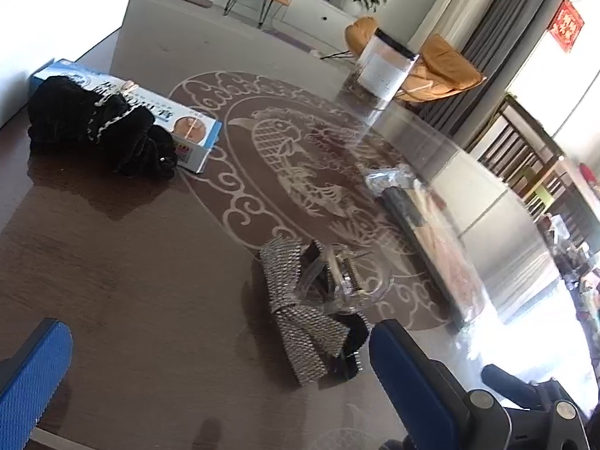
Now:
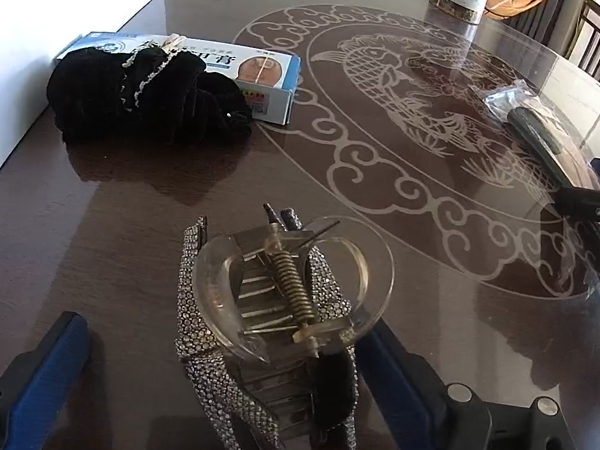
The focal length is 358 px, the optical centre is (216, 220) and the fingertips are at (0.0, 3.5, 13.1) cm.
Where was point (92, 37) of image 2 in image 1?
[63, 64]
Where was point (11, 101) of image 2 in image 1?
out of view
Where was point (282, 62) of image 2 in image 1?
[207, 125]
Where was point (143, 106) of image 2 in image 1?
[104, 140]
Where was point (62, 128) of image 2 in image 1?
[32, 137]
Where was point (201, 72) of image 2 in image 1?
[151, 124]
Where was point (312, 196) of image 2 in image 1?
[210, 229]
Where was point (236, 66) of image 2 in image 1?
[173, 121]
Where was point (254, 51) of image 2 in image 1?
[187, 111]
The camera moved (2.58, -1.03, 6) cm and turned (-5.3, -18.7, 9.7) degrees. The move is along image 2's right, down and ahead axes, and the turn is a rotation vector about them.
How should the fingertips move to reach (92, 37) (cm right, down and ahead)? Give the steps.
Match in image 1: (63, 64)
Lens distortion: too large to triangulate
Estimated depth ≈ 21.9 cm
Right of the camera ≈ -8.8 cm
Down from the camera ≈ -13.0 cm
Offset = (right, down, depth) - fingertips = (-8.8, -13.0, 21.9) - (0.0, 3.5, 13.1) = (-8.8, -16.5, 8.8) cm
Between the fingers? no
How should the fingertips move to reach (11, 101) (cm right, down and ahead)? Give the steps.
Match in image 1: out of view, so can't triangulate
Estimated depth ≈ 17.5 cm
Right of the camera ≈ -11.9 cm
Down from the camera ≈ -6.9 cm
Offset = (right, down, depth) - fingertips = (-11.9, -6.9, 17.5) - (0.0, 3.5, 13.1) = (-11.9, -10.4, 4.4) cm
Between the fingers? no
